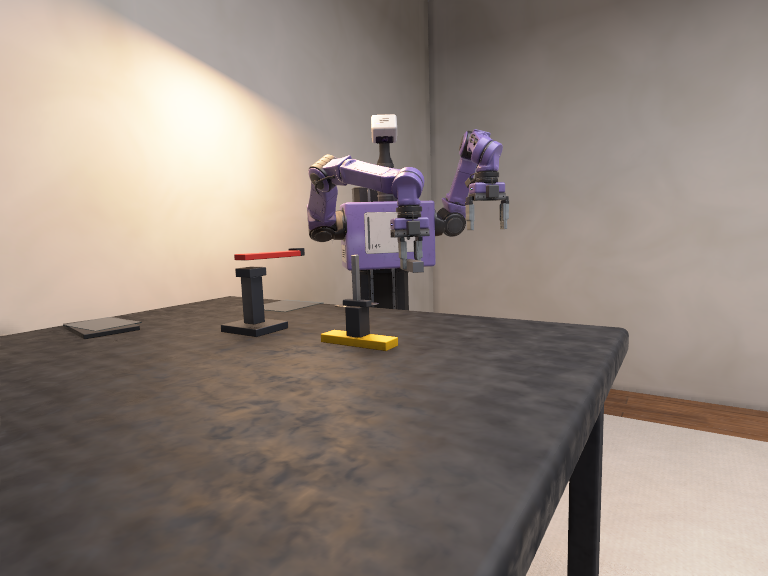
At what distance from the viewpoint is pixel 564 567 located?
4.476 feet

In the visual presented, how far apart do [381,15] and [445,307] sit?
1876 mm

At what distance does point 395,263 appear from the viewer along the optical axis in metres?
1.725

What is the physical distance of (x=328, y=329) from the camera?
42.87 inches

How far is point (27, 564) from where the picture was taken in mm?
340

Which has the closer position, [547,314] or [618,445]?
[618,445]

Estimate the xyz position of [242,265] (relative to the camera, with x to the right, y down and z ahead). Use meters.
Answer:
(-0.579, -0.092, 1.922)

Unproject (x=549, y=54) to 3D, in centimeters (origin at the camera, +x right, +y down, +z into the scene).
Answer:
(97.4, -137.5, 276.6)

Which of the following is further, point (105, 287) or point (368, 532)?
point (105, 287)

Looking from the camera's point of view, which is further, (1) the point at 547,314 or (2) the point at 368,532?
(1) the point at 547,314

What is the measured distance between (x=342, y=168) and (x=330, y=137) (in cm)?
111.4

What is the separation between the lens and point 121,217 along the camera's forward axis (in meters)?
1.503

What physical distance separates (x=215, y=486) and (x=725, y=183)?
2823 mm

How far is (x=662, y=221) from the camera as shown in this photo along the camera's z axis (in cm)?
256.7

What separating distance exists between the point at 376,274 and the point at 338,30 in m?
1.340

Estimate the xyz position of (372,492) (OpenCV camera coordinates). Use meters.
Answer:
(-0.010, 0.182, 0.417)

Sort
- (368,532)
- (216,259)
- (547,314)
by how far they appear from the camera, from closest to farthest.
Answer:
1. (368,532)
2. (216,259)
3. (547,314)

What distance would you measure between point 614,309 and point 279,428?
264.5 cm

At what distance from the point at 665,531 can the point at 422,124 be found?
2.571m

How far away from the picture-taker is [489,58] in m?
2.957

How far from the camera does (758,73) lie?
2.274 m

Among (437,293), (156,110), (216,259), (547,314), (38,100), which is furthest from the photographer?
(437,293)

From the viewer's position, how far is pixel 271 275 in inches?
81.05
